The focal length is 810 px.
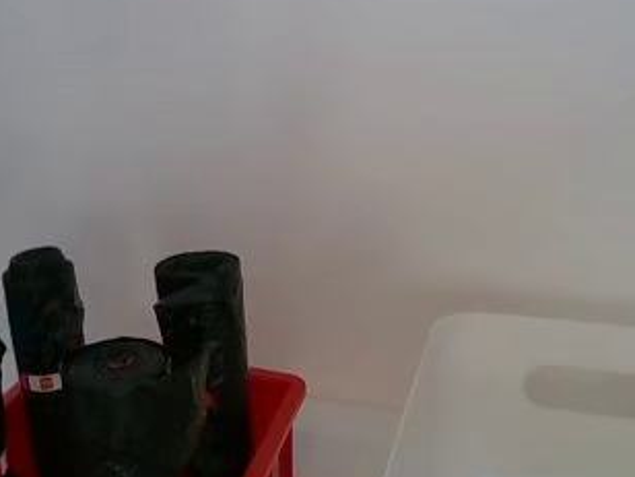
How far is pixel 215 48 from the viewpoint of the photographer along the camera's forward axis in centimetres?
55.0

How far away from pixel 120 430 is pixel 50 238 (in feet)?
1.13

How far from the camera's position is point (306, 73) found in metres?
0.54

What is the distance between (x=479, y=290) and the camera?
56.1 cm

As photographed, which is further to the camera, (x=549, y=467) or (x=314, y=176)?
(x=314, y=176)

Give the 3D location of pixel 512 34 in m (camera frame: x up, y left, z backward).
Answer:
(0.124, -0.118, -0.501)

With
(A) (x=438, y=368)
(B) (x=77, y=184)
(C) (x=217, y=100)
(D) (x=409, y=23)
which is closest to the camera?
(A) (x=438, y=368)

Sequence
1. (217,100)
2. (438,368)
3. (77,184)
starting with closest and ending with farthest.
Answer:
(438,368), (217,100), (77,184)

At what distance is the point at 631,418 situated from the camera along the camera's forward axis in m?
0.48

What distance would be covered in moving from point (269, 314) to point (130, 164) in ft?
0.50

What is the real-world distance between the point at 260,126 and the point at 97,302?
0.20 meters

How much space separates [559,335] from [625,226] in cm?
9.2

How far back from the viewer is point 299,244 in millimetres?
584

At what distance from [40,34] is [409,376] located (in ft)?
1.19

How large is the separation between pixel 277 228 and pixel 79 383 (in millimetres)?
275

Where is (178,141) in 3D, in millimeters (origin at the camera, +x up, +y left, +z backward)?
(69, 99, -579)

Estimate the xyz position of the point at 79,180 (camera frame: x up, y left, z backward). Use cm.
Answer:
(4.4, 18.0, -60.9)

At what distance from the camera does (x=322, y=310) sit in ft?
1.96

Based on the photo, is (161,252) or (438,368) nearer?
(438,368)

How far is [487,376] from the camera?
0.50 meters

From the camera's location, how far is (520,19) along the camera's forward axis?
1.631 feet

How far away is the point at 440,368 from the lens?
0.48m

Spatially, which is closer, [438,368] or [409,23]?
[438,368]
